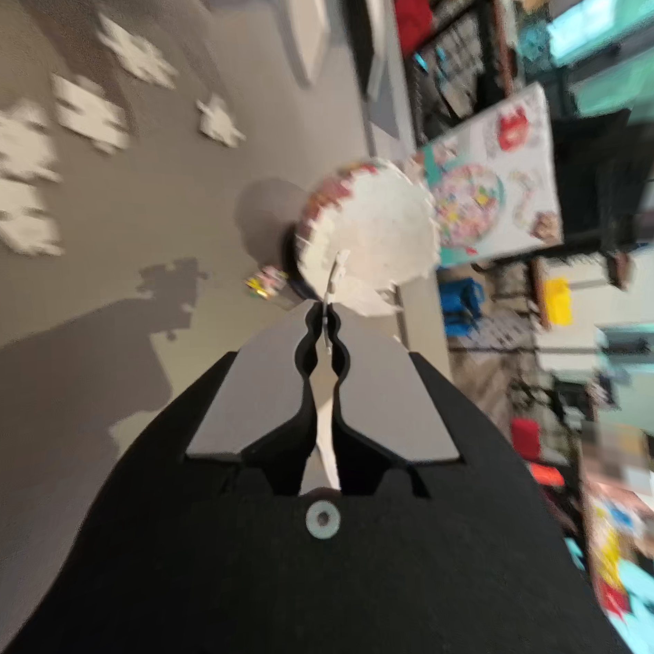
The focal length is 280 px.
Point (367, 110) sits 41.2 cm from the camera.
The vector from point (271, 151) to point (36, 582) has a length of 33.7 cm.
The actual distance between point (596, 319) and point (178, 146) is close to 588.6 cm.
